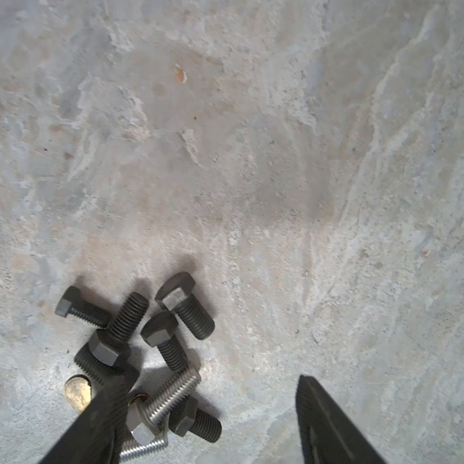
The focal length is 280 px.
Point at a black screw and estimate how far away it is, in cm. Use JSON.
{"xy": [72, 304], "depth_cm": 17.6}
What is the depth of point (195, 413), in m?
0.185
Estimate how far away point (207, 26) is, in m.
0.177
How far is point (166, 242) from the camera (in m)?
0.189
